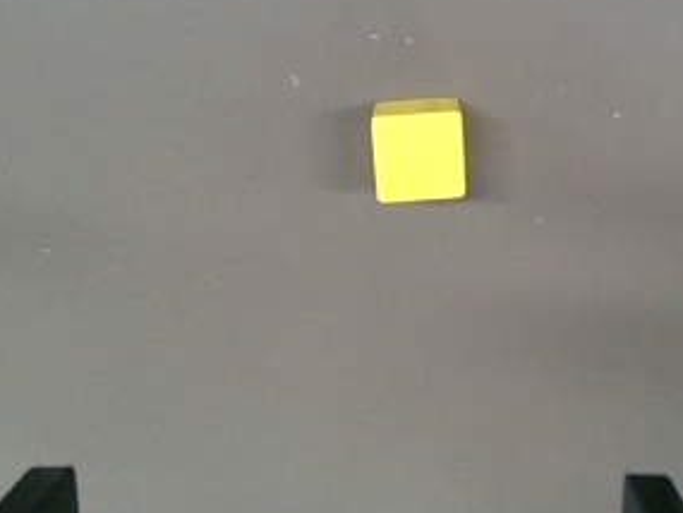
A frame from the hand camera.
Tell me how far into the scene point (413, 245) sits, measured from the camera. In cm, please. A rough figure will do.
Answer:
57 centimeters
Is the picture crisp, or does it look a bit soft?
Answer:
A bit soft and slightly grainy
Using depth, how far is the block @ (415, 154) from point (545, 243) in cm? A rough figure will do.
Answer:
11 centimeters
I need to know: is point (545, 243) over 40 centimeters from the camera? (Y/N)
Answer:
Y
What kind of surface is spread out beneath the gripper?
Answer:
It's a plain, flat grey surface with a few tiny pale specks scattered on it.
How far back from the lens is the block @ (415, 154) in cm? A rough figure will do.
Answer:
50 centimeters
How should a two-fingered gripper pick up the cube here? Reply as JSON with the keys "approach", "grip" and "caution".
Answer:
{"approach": "from directly above, centred over the cube", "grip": "close the fingers on two opposite side faces", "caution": "line the fingers up with the faces so the cube doesn't twist or slip"}
